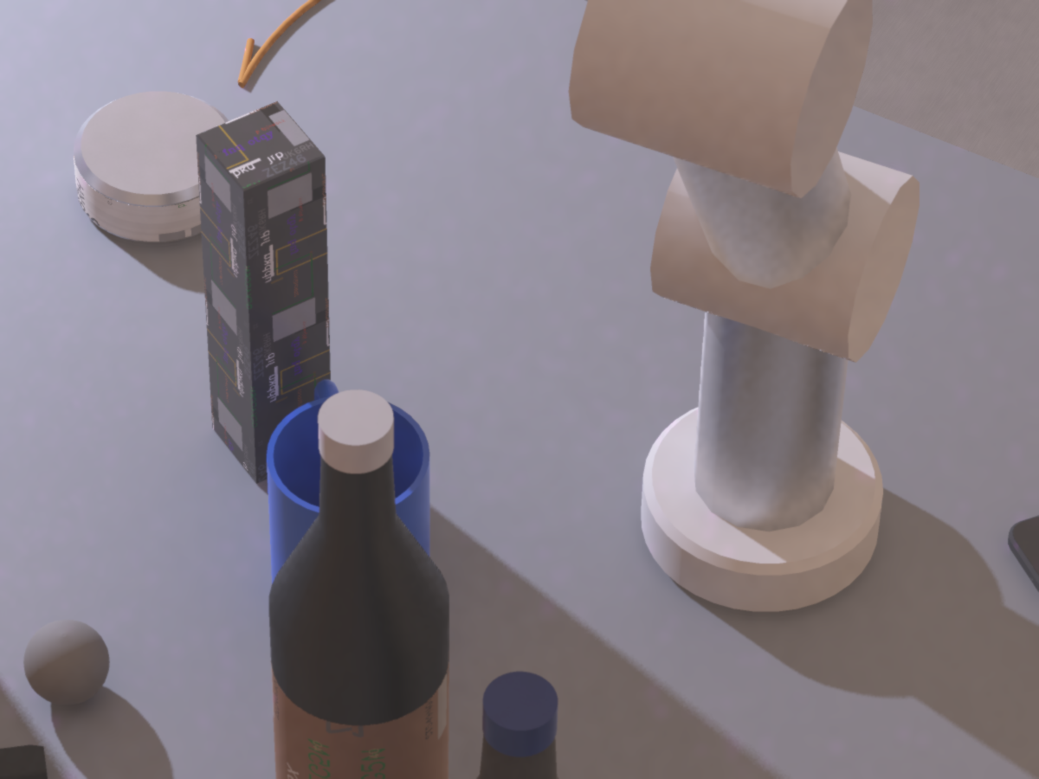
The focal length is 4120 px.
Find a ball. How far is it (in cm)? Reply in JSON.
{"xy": [66, 662], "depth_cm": 189.6}
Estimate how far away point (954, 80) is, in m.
3.222
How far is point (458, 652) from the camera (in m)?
1.950
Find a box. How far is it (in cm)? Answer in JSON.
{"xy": [262, 276], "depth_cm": 191.7}
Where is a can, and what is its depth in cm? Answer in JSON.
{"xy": [144, 165], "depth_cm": 211.8}
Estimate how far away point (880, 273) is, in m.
1.842
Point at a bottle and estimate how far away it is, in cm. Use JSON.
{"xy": [359, 621], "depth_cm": 169.3}
